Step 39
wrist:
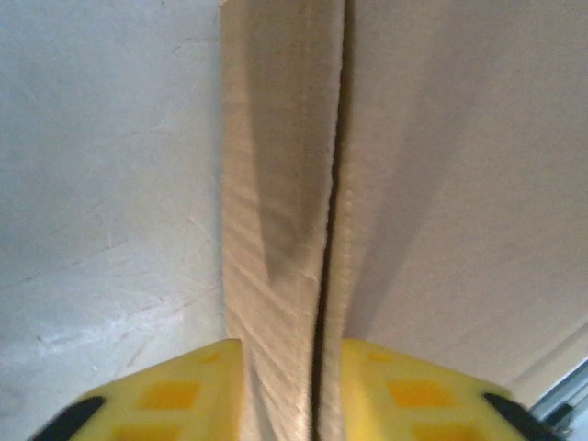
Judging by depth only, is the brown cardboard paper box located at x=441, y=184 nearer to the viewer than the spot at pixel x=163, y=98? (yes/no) No.
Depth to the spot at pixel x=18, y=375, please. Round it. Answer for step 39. Approximately 11 centimetres.
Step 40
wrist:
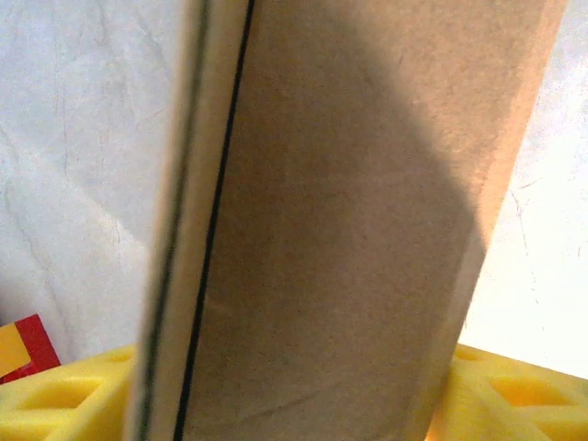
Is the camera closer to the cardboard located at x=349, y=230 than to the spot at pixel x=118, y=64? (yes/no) Yes.
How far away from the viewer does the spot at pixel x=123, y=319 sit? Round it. Approximately 27 centimetres.
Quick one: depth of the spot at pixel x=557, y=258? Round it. Approximately 20 centimetres.
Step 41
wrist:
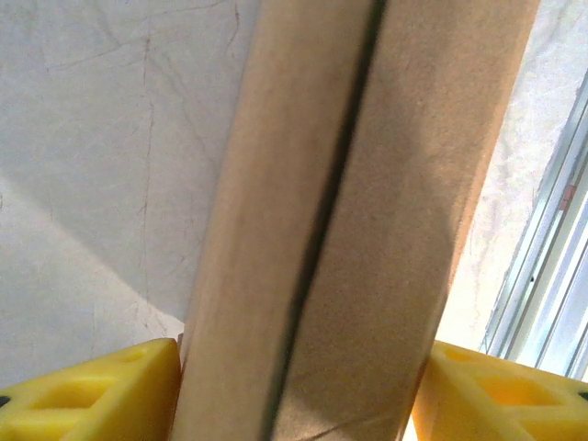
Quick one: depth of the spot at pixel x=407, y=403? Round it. Approximately 7 centimetres.
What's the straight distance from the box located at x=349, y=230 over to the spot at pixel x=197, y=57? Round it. Approximately 19 centimetres.
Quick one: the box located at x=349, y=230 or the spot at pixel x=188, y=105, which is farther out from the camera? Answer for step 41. The spot at pixel x=188, y=105.
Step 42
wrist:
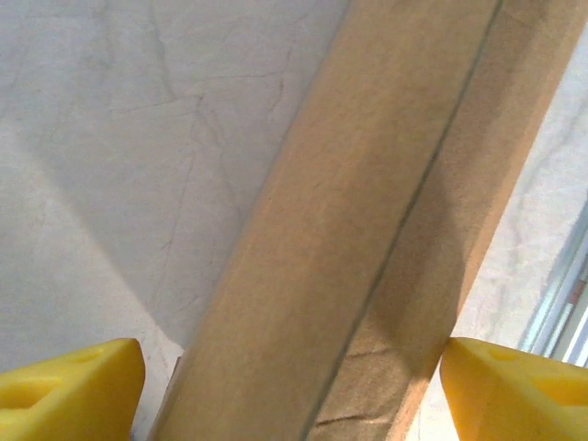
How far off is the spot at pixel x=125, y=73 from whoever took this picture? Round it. Approximately 23 centimetres.
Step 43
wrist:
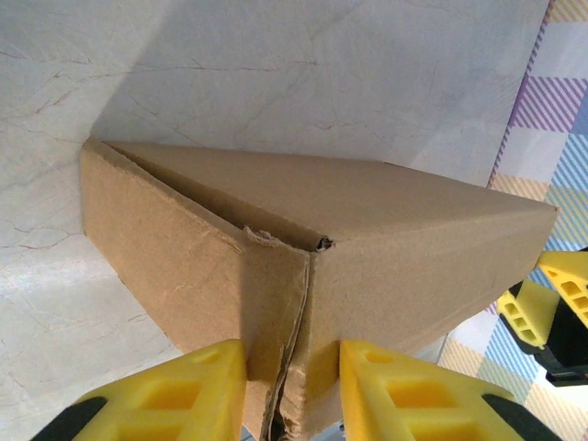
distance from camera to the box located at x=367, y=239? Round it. Approximately 9 centimetres.
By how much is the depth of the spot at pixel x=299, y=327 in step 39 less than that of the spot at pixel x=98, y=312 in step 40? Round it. 17 centimetres.
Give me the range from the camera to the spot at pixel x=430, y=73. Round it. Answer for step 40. Approximately 6 centimetres.
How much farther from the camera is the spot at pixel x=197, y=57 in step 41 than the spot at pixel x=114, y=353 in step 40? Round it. 13 centimetres.
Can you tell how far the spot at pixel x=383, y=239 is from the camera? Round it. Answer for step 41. Approximately 7 centimetres.
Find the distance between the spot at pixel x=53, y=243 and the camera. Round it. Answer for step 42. Approximately 23 centimetres.
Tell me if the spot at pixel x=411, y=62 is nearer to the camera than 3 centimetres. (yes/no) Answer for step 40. No.
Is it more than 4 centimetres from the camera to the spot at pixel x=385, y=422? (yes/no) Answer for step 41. Yes.
